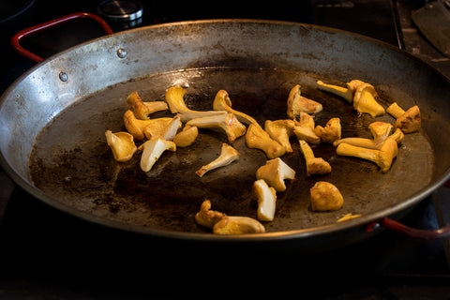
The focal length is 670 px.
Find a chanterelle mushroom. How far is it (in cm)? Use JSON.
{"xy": [377, 136], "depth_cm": 61.1}
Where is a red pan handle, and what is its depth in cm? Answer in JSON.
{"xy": [51, 25], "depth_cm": 70.2}
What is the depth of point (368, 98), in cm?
66.4
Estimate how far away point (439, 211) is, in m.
0.59
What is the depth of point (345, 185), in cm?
58.0
